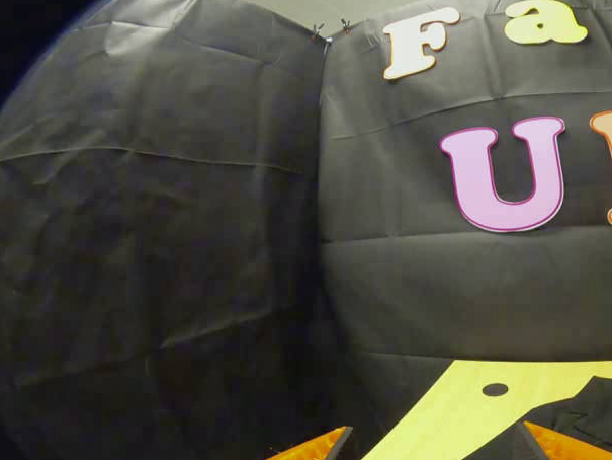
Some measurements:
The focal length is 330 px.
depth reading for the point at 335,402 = 768 millimeters
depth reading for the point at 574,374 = 362 millimeters
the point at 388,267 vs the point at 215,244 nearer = the point at 215,244
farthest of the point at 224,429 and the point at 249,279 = the point at 249,279
